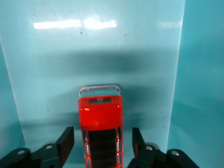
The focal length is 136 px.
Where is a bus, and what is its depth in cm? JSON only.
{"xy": [101, 129], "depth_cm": 14.1}
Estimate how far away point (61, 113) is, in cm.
18.3
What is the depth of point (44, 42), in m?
0.155
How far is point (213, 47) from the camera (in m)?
0.120
